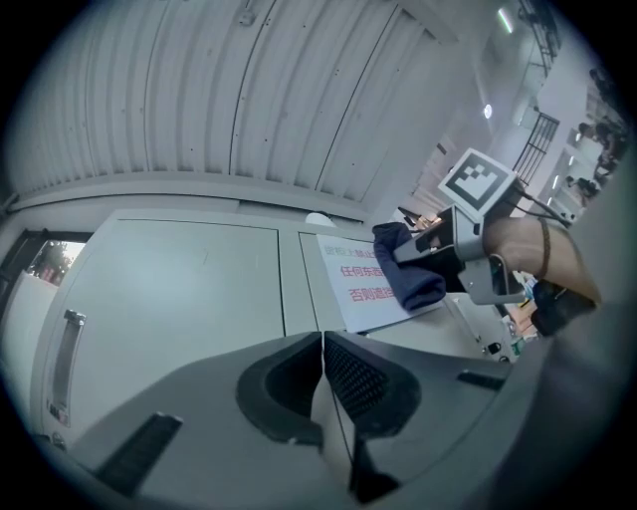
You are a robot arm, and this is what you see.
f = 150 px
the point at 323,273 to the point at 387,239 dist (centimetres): 12.7
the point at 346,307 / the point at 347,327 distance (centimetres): 2.4
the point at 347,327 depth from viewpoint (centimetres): 14.2
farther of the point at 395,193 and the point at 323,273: point at 395,193
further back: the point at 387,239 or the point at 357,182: point at 357,182
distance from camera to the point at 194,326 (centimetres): 9.6
